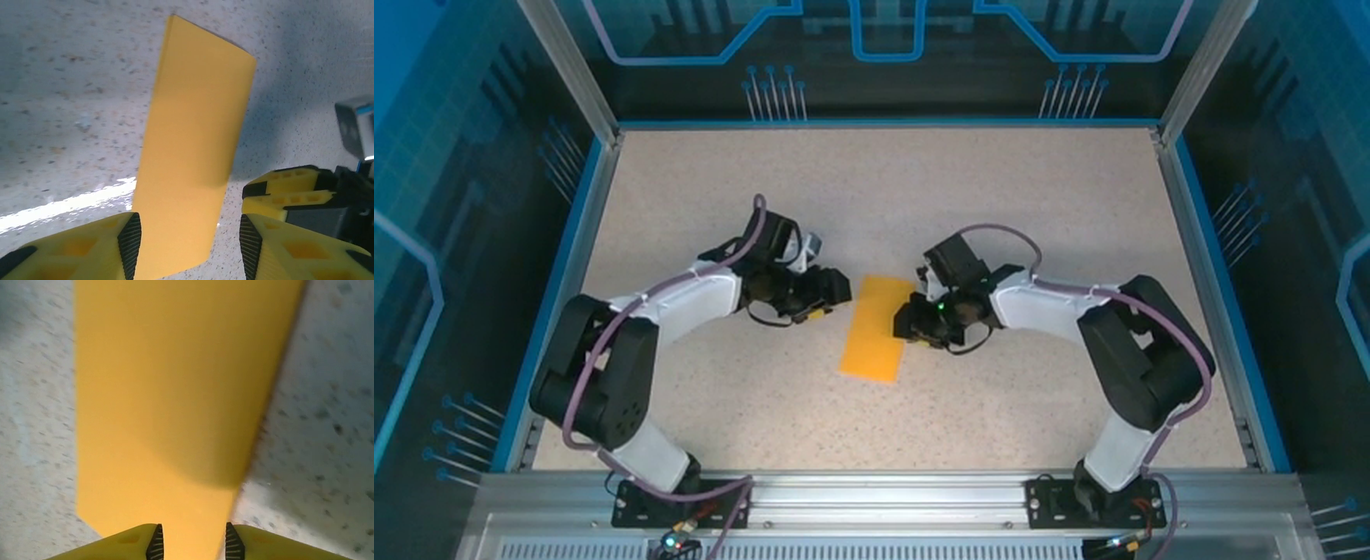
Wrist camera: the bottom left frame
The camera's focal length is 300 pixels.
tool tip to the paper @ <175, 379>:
0.06 metres
